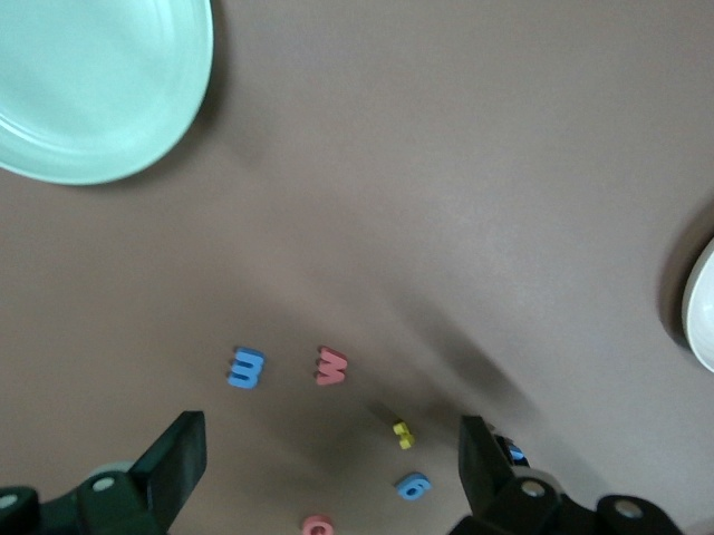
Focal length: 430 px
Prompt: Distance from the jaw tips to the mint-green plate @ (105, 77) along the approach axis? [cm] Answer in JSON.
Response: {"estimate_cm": 14.0}

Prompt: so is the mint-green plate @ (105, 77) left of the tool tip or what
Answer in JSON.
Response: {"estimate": true}

